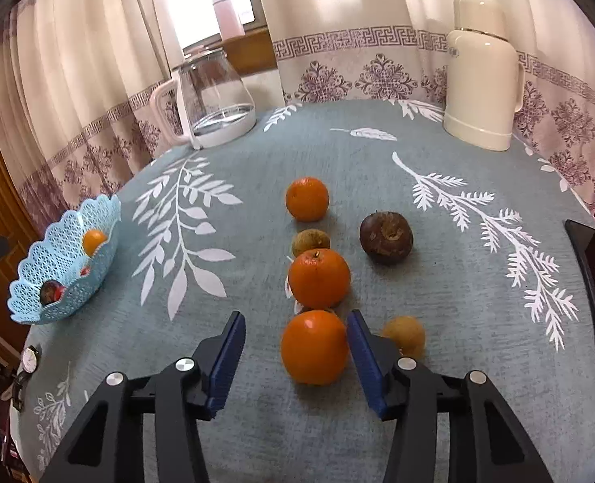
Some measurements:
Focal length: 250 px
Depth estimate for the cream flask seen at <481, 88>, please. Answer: 22.8 cm
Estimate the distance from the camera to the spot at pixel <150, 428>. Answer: 10.6 cm
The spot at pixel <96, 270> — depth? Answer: 18.3 cm
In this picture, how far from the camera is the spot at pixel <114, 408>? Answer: 4.4 cm
